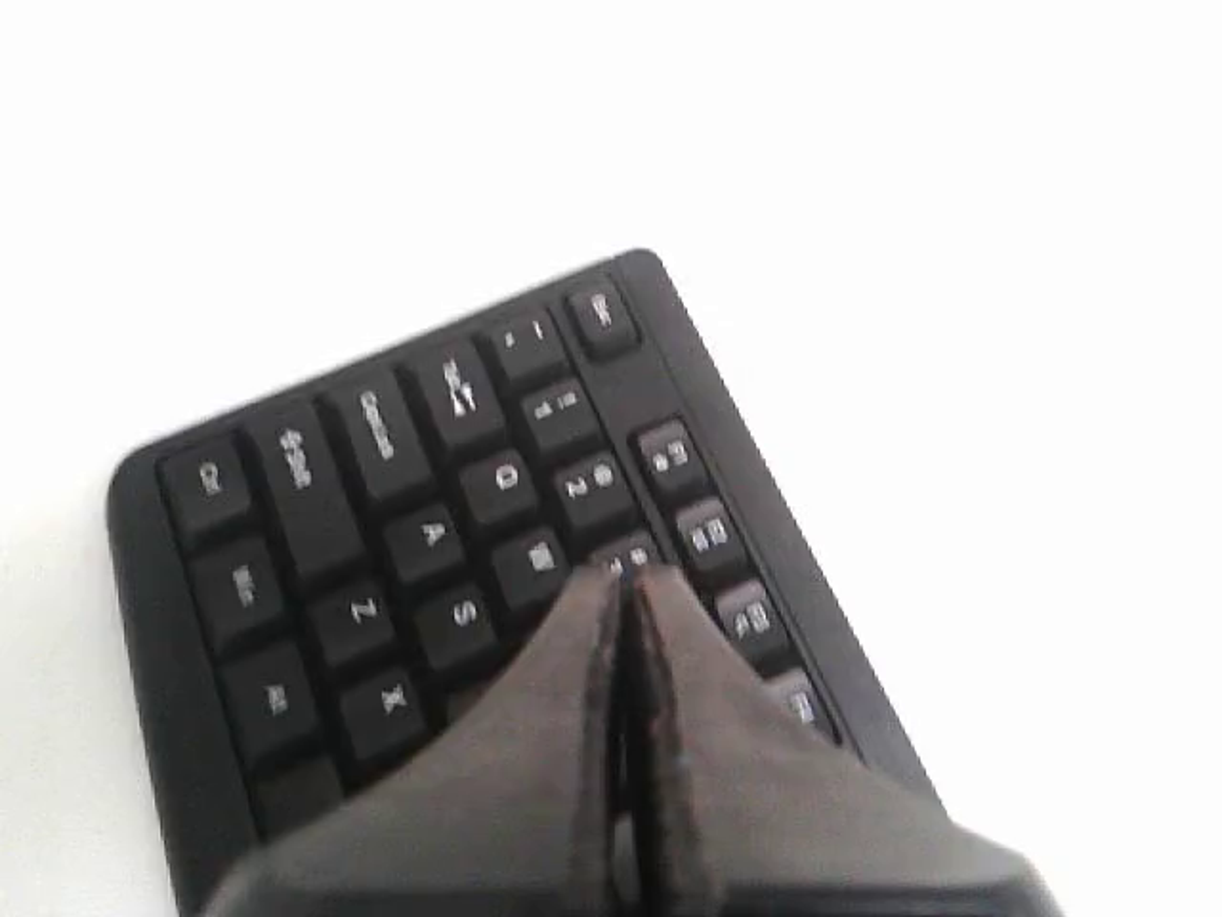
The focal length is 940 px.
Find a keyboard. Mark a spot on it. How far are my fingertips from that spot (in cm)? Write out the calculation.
Where the fingertips would meet: at (621, 684), depth ≈ 12.0 cm
Keyboard: at (340, 553), depth ≈ 20.1 cm
Ahead = object depth - fingertip depth = 20.1 - 12.0 = 8.1 cm
Right of the fingertips ≈ -5.9 cm
Down from the fingertips ≈ -0.5 cm
Distance = √(ahead² + right² + down²) = √(8.1² + (-5.9)² + (-0.5)²) = 10.0 cm
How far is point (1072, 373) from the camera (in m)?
0.24
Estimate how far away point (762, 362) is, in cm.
24.0
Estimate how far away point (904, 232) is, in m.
0.25
